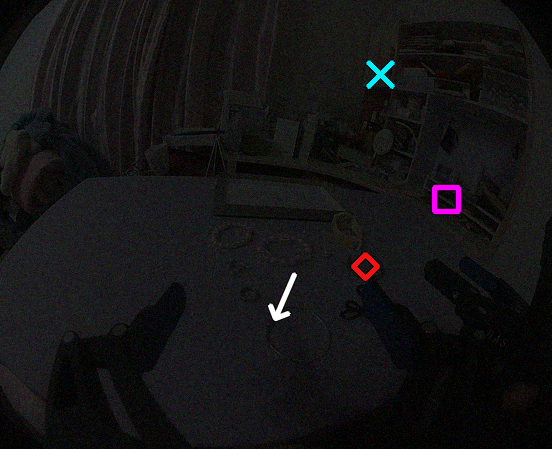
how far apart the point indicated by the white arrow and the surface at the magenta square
1.043m
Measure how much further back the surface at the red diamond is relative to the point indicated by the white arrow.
0.107m
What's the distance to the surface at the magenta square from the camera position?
0.789m
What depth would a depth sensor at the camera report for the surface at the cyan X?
0.987m
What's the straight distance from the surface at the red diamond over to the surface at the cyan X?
1.346m
